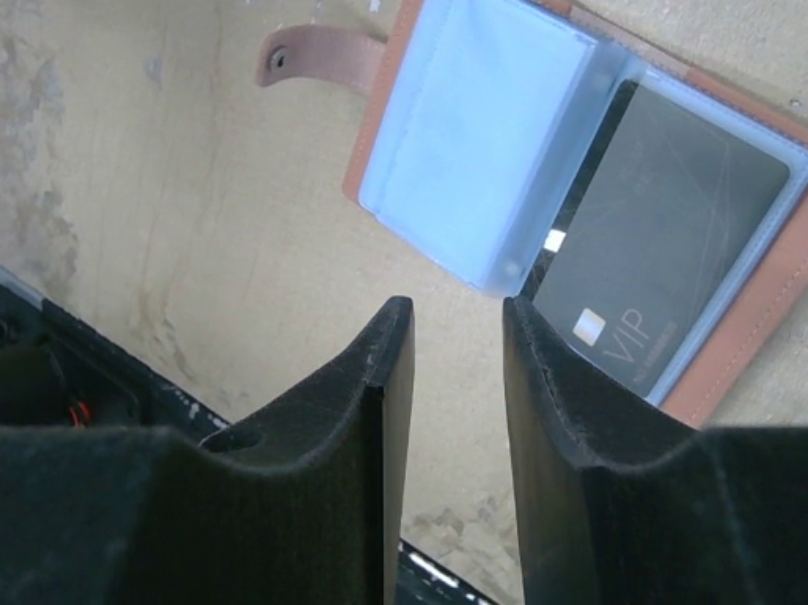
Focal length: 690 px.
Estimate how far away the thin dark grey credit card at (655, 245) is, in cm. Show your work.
True size ~ 5.2 cm
Edges: (568, 195), (720, 283)
Size in pixels = sqrt((720 - 568)**2 + (283 - 195)**2) = 176 px
Distance = focal length * true size / size in pixels = 690 * 5.2 / 176 = 20.4 cm
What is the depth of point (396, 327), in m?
0.122
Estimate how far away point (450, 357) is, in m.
0.273
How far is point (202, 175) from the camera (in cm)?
34.0
